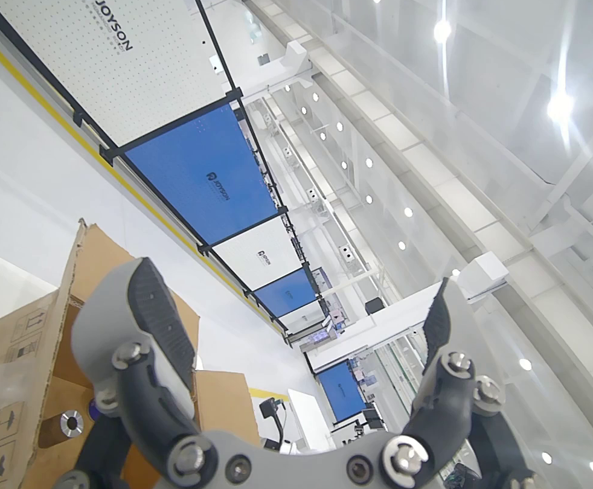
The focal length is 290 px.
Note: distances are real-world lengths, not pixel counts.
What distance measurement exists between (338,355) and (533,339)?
3.81 m

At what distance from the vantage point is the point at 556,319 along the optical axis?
14.685 feet

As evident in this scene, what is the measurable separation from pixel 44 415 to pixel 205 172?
258.2cm

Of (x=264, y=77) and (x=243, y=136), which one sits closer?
(x=243, y=136)

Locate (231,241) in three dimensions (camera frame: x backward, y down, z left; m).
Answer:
(-3.599, -0.040, 0.802)

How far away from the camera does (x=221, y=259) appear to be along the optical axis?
375.2 centimetres

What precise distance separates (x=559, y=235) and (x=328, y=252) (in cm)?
485.6

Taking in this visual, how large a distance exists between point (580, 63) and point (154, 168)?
196.66 inches

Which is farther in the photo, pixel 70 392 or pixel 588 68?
pixel 588 68

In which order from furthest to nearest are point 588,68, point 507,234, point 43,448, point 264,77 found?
point 264,77 > point 507,234 > point 588,68 > point 43,448

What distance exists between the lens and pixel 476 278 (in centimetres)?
531.0

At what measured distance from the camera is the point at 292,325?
19.961ft

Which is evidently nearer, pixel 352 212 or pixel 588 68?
pixel 588 68

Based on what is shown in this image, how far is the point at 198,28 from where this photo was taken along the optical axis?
192.6 cm

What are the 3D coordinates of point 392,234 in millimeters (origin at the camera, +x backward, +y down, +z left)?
(-7937, -267, -2644)

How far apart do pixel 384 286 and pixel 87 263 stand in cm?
794.9

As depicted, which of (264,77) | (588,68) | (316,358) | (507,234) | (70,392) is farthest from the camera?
(264,77)

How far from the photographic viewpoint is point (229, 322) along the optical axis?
3.27 meters

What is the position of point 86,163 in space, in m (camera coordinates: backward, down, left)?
(-1.965, -0.557, 1.436)

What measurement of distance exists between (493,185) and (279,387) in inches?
207.59

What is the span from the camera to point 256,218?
136.32 inches

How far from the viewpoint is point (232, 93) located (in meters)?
2.30

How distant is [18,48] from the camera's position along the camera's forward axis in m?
1.65
